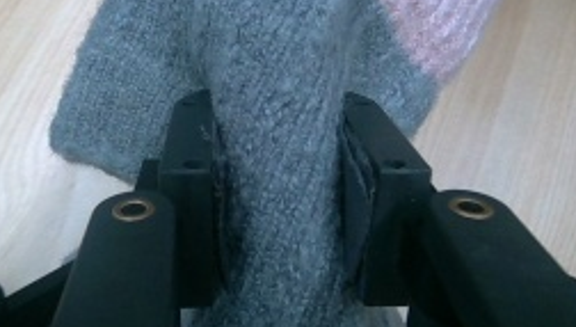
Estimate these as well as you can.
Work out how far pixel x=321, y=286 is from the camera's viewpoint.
approximately 9 centimeters
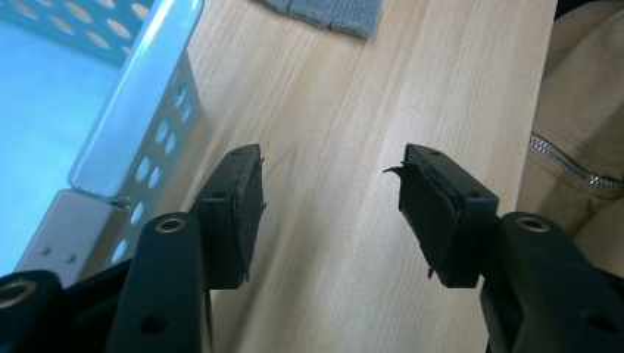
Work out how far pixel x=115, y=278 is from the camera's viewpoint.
approximately 6 centimeters
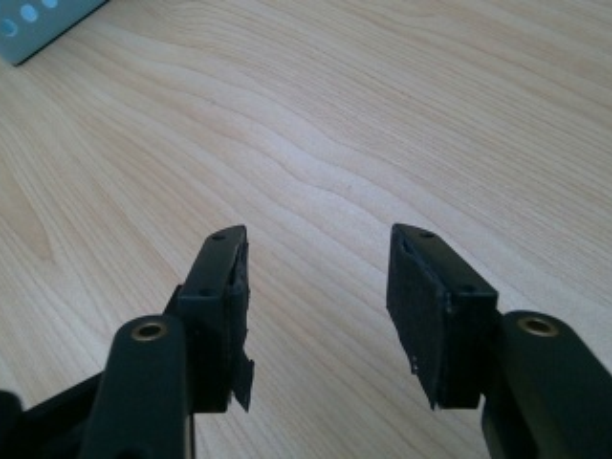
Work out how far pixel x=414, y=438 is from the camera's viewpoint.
approximately 14 centimeters
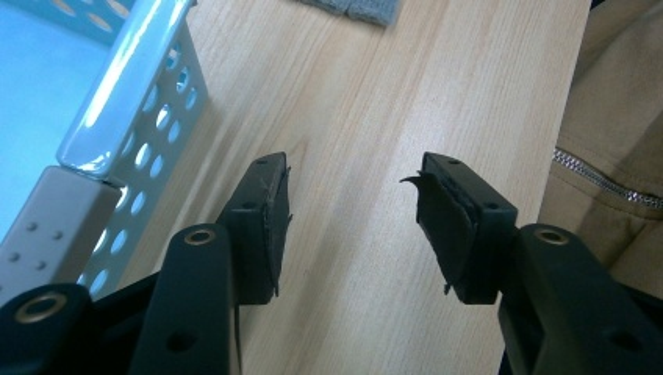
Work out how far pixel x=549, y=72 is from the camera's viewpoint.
approximately 19 centimeters
